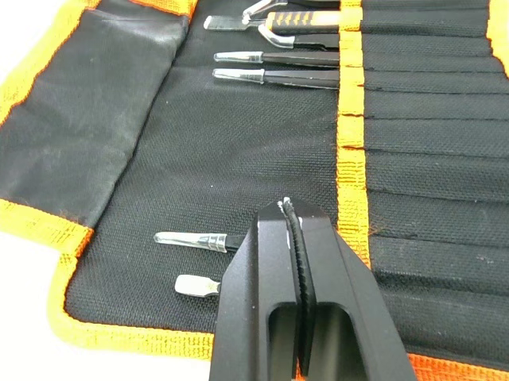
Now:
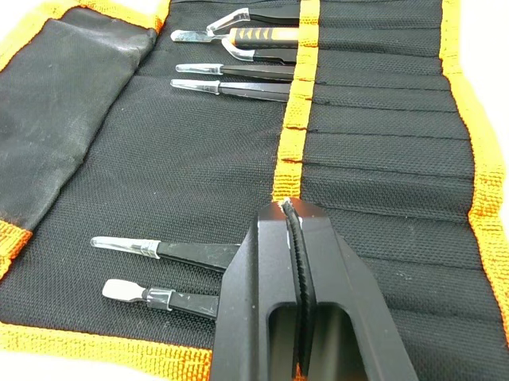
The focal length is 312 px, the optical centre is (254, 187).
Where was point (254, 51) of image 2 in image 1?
[294, 38]
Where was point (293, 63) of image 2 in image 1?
[336, 49]
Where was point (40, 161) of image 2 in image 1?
[91, 157]
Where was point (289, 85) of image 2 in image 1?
[336, 72]
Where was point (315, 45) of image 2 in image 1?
[357, 29]
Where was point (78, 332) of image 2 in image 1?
[159, 329]
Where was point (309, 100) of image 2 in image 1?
[361, 86]
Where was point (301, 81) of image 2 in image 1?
[348, 67]
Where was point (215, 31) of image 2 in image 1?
[251, 15]
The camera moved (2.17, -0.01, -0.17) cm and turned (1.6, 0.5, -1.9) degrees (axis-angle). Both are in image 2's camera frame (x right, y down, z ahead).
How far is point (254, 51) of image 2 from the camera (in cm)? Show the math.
Same point in image 1: (294, 38)
Lens distortion: small
With the camera's turn undone = (294, 38) rotated by (-1.6, -0.5, 1.9) degrees = (295, 50)
Shift in x = 295 − 254 = 41 px
Pixels from centre = 295 − 254 = 41 px
Depth = (focal length × move right − pixels from centre × move ahead) / shift = (312 × 2.17 − 41 × (-0.17)) / 41 = (677.04 − (-6.97)) / 41 = 684.01 / 41 = 16.7 cm
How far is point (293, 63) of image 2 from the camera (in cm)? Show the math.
Same point in image 1: (336, 49)
Lens distortion: small
With the camera's turn undone = (336, 49) rotated by (-1.6, -0.5, 1.9) degrees = (336, 62)
Shift in x = 336 − 293 = 43 px
Pixels from centre = 336 − 254 = 82 px
Depth = (focal length × move right − pixels from centre × move ahead) / shift = (312 × 2.17 − 82 × (-0.17)) / 43 = (677.04 − (-13.94)) / 43 = 690.98 / 43 = 16.1 cm
